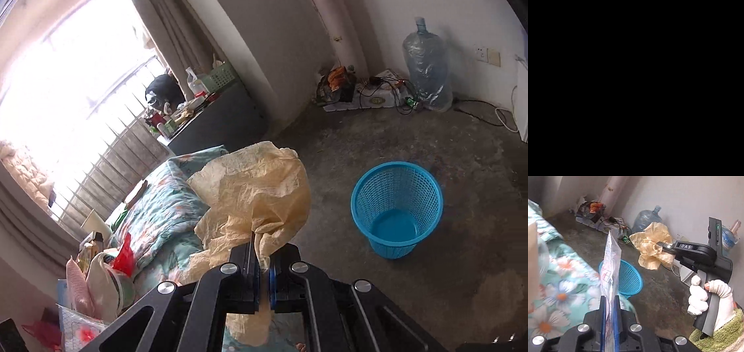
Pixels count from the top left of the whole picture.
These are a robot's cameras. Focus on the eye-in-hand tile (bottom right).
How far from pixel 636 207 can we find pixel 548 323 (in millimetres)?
1589

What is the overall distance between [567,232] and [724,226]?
154.9cm

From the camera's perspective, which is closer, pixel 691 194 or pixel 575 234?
pixel 575 234

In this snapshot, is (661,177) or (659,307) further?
(661,177)

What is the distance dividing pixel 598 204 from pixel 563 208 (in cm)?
39.6

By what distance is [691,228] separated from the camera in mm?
1530

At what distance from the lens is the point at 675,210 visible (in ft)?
4.871

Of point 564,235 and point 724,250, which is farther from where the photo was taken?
point 724,250

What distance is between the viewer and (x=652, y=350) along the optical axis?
6.4 centimetres

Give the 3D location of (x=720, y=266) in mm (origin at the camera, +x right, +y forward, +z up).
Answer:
(143, 212, -4)

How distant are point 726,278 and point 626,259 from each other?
1116 mm

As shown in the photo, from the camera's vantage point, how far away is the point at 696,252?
22.3 cm

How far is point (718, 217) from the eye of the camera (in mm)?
1379

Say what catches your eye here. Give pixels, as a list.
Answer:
- blue mesh plastic wastebasket (629, 280)

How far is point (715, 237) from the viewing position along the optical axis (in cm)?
24.1

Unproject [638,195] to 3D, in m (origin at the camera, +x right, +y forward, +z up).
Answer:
(0.056, 1.500, 0.764)

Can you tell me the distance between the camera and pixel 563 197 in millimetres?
1207

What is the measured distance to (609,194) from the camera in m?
1.358
